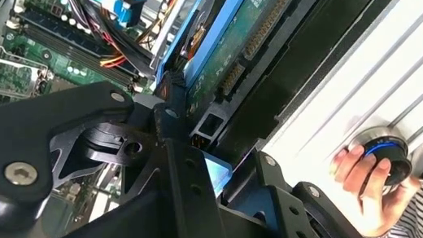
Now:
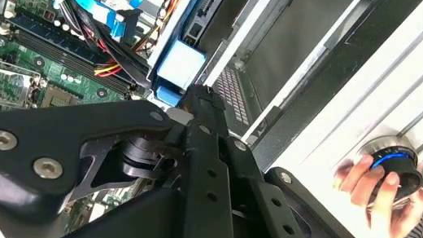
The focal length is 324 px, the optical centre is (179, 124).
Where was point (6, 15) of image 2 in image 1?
[16, 10]
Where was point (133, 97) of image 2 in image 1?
[135, 88]
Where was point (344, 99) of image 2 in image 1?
[337, 90]
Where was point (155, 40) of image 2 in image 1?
[157, 33]
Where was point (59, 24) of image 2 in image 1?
[66, 18]
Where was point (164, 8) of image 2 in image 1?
[166, 2]
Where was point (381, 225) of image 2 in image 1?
[372, 210]
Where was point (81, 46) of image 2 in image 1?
[87, 39]
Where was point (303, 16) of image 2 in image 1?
hidden
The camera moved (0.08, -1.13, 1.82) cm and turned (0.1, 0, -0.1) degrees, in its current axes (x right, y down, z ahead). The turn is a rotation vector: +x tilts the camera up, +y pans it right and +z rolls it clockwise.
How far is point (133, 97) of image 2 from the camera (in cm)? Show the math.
In image 1: (135, 88)
Lens distortion: small
With the camera's turn undone = (135, 88) rotated by (-0.1, 0, 0.1) degrees = (135, 88)
Shift in y = 88 - 97 = -9 px, too small to triangulate
Estimated depth ≈ 35.4 cm
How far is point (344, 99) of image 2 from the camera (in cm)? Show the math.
In image 1: (337, 90)
Lens distortion: small
With the camera's turn undone = (337, 90) rotated by (-0.1, 0, 0.1) degrees = (337, 91)
Shift in y = 91 - 99 = -8 px, too small to triangulate
Estimated depth ≈ 38.5 cm
